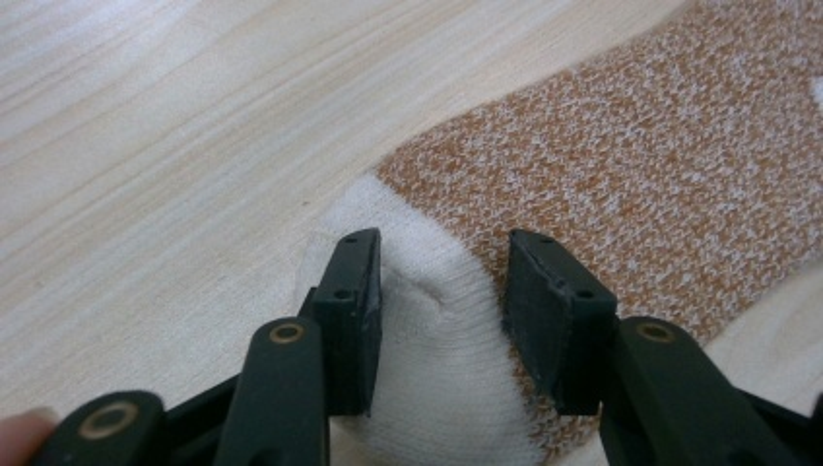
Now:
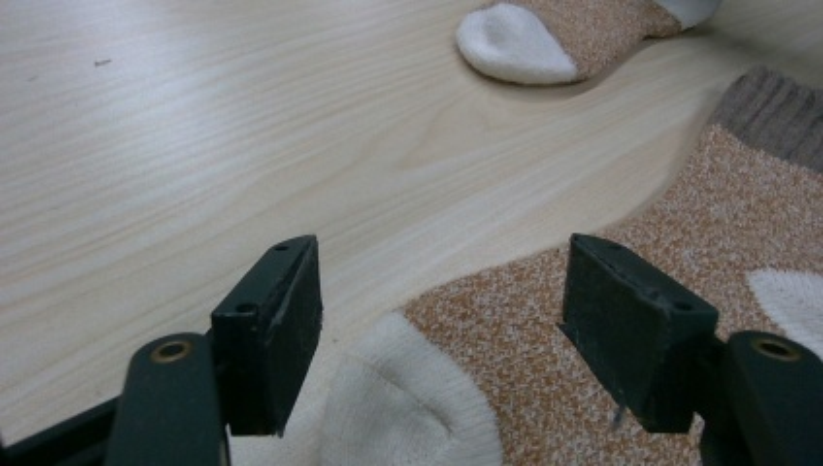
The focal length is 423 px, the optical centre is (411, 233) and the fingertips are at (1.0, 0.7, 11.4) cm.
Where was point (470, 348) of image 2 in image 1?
[461, 208]
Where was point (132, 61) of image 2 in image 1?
out of view
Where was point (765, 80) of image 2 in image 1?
out of view
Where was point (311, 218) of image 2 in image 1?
[261, 56]
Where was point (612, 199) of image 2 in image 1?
[646, 1]
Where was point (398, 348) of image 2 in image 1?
[374, 217]
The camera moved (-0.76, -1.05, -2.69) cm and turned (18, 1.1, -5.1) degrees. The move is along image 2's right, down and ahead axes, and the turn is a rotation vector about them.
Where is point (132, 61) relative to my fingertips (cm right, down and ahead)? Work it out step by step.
Match in image 1: out of view, so can't triangulate
Depth ≈ 23.0 cm
Right of the camera ≈ -15.4 cm
Down from the camera ≈ -9.5 cm
From the fingertips = (right, down, depth) − fingertips = (-15.4, -9.5, 23.0) − (1.0, 0.7, 11.4) = (-16.4, -10.2, 11.6) cm
Between the fingers? no
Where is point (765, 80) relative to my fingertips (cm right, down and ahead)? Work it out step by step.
Match in image 1: out of view, so can't triangulate
Depth ≈ 25.3 cm
Right of the camera ≈ 21.4 cm
Down from the camera ≈ -9.2 cm
From the fingertips = (right, down, depth) − fingertips = (21.4, -9.2, 25.3) − (1.0, 0.7, 11.4) = (20.4, -9.9, 13.9) cm
Between the fingers? no
